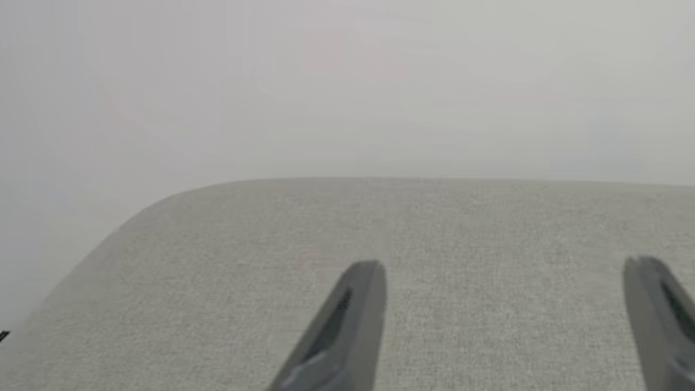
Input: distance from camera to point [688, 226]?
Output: approx. 380 millimetres
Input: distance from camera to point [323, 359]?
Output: approx. 89 millimetres
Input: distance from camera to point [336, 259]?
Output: approx. 411 millimetres
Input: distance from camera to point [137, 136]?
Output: approx. 724 millimetres
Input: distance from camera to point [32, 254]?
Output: approx. 837 millimetres
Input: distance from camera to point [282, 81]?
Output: approx. 658 millimetres
